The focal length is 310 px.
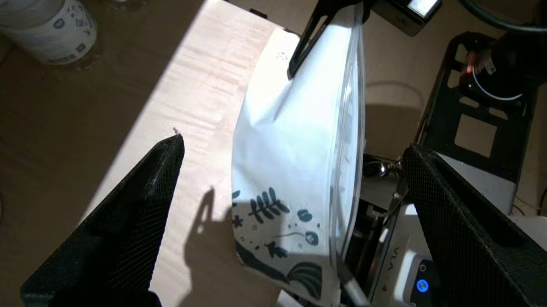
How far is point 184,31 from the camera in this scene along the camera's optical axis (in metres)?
0.34

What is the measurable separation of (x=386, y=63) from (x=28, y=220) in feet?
4.01

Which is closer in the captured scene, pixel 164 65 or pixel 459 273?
pixel 459 273

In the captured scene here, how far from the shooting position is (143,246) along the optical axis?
0.08m

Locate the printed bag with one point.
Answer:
(292, 172)

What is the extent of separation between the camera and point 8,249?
10.94 inches

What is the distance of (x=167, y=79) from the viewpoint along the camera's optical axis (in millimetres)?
328

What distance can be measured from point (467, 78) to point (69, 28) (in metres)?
0.51

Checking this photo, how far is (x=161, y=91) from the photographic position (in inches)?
12.76

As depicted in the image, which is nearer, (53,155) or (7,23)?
(7,23)

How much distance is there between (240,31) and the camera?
0.35m

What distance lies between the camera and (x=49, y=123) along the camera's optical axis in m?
0.30

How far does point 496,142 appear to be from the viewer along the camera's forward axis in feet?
1.53

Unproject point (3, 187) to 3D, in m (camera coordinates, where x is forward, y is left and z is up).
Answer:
(0.289, 0.259, -0.032)

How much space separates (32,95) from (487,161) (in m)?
0.58

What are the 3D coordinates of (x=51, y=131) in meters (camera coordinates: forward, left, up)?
(0.302, 0.221, 0.022)

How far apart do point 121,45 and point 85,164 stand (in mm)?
133

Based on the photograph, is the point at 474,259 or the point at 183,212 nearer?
the point at 474,259
